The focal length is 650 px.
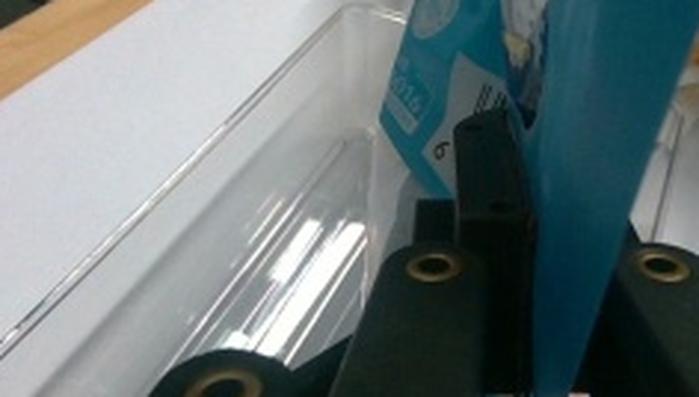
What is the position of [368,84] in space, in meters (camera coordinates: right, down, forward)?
(0.011, -0.059, 0.331)

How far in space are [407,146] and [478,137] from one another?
6.6 cm

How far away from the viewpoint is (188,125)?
355 mm

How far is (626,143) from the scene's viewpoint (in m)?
0.06

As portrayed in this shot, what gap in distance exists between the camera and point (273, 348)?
269 millimetres

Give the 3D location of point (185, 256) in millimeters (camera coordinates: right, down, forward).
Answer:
(-70, 25, 300)

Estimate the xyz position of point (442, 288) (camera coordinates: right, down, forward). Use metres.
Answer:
(0.010, 0.010, 0.071)

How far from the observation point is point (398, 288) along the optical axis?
0.07 metres

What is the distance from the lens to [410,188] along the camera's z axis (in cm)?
16.8

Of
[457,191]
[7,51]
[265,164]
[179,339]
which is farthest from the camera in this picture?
[7,51]

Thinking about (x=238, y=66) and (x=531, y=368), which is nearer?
(x=531, y=368)

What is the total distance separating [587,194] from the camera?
6.4 cm

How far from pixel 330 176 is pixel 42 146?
0.14 metres

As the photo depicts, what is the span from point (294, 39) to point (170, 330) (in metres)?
0.20

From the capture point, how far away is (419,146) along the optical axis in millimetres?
158

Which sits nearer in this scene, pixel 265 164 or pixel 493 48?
pixel 493 48

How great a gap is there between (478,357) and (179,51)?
14.57 inches

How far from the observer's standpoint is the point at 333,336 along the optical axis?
271mm

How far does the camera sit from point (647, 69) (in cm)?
5.2

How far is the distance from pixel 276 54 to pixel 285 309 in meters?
0.18

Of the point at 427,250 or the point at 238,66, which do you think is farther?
the point at 238,66

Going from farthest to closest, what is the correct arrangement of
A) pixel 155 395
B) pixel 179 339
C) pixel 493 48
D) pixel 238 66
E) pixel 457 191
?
1. pixel 238 66
2. pixel 179 339
3. pixel 493 48
4. pixel 457 191
5. pixel 155 395

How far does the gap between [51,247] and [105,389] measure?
7.7cm
